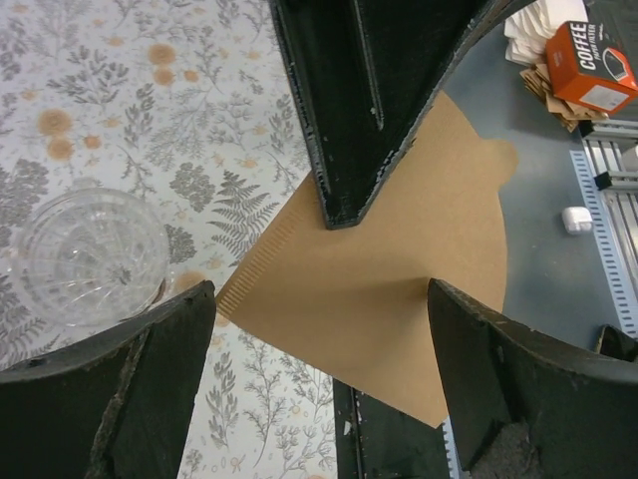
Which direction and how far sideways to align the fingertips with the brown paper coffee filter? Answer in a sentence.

It's 0.6 centimetres right.

